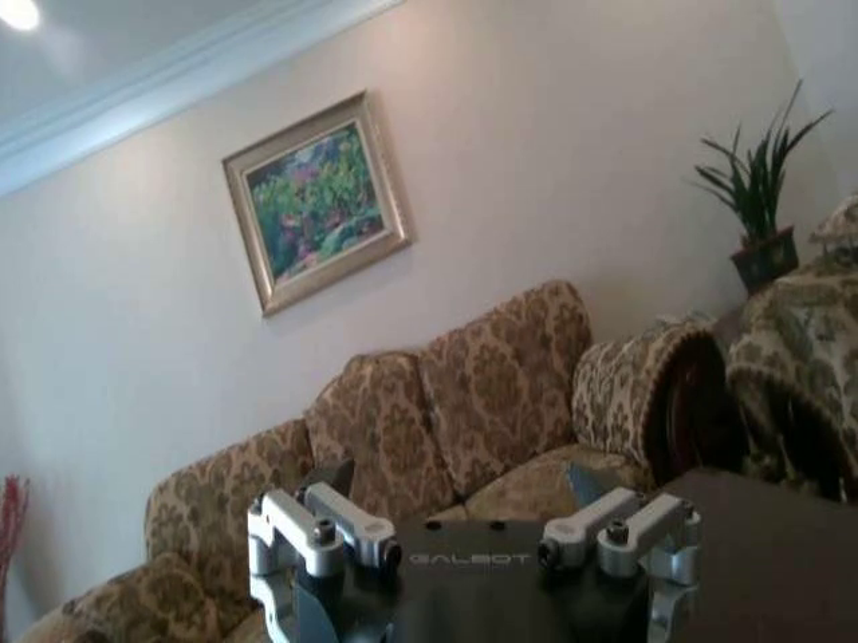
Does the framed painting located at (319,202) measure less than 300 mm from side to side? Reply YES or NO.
NO
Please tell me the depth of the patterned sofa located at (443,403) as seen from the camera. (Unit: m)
~1.845 m
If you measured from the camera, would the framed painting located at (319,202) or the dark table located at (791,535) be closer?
the dark table
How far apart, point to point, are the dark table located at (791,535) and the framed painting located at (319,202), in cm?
~207.3 cm
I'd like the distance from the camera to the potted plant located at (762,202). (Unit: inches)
~78.5 in
